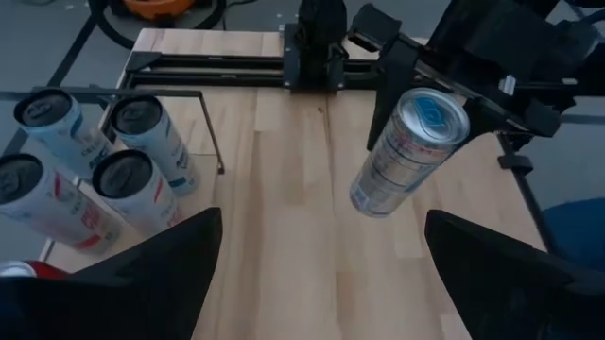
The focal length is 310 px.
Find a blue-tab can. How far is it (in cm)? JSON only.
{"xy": [139, 117], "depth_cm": 32.2}
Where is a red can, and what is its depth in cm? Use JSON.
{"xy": [20, 268], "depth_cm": 26.7}
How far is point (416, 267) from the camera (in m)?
0.454
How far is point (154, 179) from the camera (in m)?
0.290
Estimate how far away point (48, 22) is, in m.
2.093
